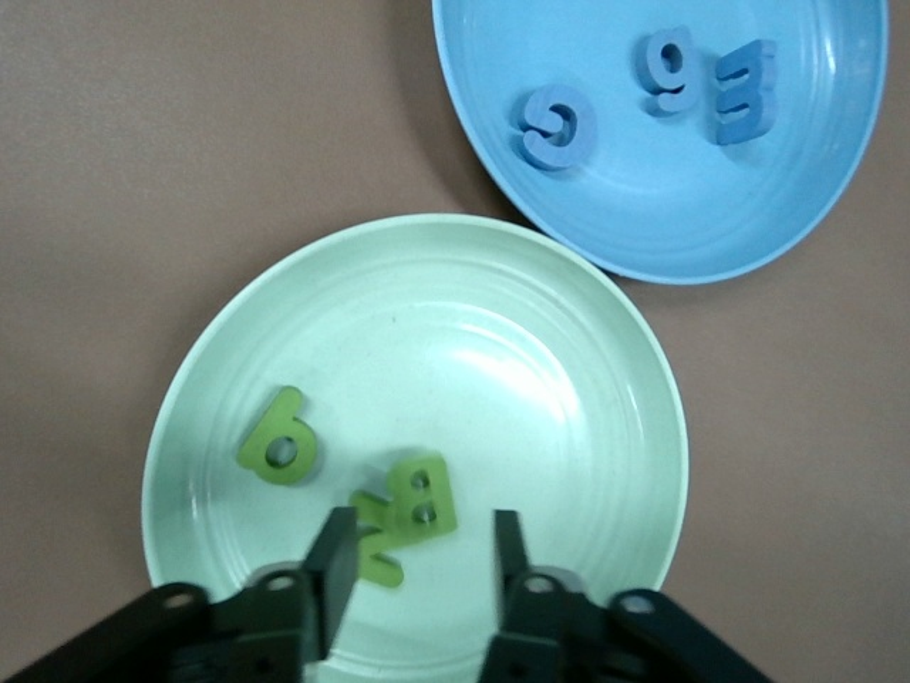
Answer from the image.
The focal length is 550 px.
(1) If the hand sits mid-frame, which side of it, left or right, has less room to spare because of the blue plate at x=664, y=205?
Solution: Right.
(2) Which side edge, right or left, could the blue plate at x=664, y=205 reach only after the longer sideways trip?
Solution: Left.
